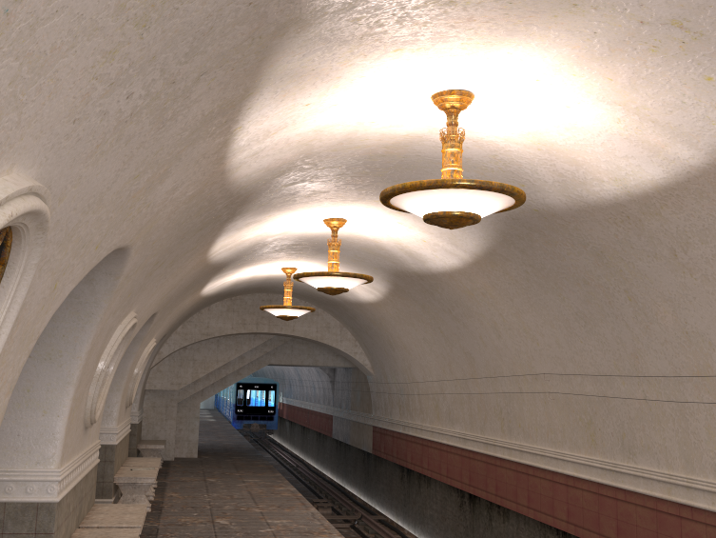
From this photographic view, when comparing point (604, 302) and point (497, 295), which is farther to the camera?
point (497, 295)

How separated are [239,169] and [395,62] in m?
1.76

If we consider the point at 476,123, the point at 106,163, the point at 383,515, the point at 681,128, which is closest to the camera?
the point at 106,163

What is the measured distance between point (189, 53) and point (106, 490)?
1052 centimetres

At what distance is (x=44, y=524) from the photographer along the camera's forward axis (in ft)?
22.2

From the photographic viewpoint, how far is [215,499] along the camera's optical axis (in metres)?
14.2

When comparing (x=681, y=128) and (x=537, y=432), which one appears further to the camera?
(x=537, y=432)

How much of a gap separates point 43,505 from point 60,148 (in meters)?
4.71

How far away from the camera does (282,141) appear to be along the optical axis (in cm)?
622

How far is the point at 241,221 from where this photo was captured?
9.10 m

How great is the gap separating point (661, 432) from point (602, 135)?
356cm

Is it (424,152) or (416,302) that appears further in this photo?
(416,302)

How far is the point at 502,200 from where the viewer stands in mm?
5654

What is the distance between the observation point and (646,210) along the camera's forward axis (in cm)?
680

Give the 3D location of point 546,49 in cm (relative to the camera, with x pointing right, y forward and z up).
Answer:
(114, 507, 133)

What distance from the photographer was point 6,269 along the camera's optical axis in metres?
3.13

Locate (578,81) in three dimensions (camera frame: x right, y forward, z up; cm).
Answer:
(143, 546, 122)

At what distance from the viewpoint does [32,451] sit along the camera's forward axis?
22.4ft

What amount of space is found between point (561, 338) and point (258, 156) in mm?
4997

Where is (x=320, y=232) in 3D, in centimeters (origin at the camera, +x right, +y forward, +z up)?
(-51, 1159, 50)

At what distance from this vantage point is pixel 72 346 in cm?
678

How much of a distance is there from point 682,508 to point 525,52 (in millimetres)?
4975

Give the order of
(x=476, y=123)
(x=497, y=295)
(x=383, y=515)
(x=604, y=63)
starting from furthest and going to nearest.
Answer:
(x=383, y=515) → (x=497, y=295) → (x=476, y=123) → (x=604, y=63)
